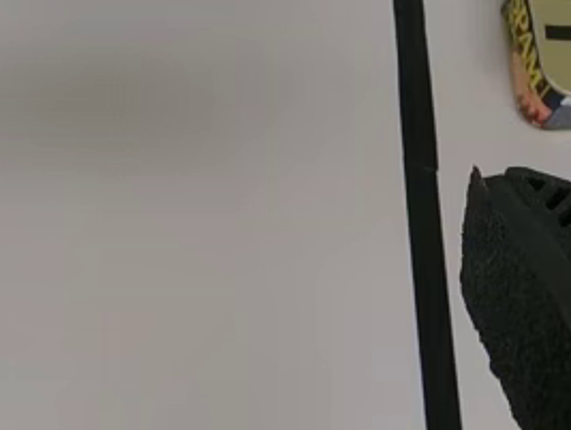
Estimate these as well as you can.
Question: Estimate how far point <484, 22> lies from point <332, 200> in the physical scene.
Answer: 6.0 in.

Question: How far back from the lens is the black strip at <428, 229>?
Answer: 18.3 in.

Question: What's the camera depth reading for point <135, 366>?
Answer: 16.9 in.

